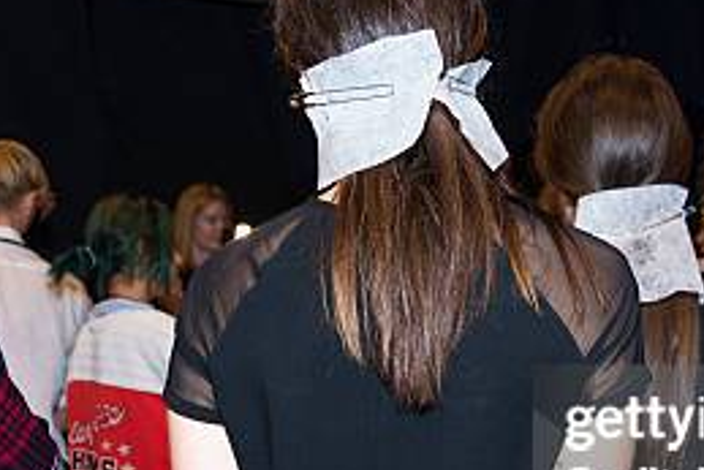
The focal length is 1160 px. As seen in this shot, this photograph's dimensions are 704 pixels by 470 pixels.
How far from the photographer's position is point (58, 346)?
287 cm

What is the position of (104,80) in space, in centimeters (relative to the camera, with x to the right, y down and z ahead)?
(-88, -55, 421)

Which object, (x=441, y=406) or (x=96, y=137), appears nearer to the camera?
(x=441, y=406)

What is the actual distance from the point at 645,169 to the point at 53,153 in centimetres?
302

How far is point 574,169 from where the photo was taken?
152 cm

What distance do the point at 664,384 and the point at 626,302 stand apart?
0.45 m

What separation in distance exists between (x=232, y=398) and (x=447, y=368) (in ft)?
0.61

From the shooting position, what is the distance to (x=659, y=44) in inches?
169

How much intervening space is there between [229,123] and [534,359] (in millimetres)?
3364

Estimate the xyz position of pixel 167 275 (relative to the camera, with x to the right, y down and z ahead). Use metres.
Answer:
(-0.39, 0.09, 2.48)

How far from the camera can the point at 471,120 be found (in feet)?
3.33

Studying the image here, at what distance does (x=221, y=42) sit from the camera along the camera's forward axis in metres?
4.29

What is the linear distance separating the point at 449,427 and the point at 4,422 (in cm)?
70

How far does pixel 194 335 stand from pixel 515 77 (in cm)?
338

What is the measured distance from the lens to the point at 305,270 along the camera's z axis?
99cm

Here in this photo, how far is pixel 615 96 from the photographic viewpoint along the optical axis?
1501 millimetres

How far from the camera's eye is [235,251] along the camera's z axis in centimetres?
101

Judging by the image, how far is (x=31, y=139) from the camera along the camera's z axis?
4.13 meters

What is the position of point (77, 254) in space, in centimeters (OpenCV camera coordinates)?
(-63, 4, 270)
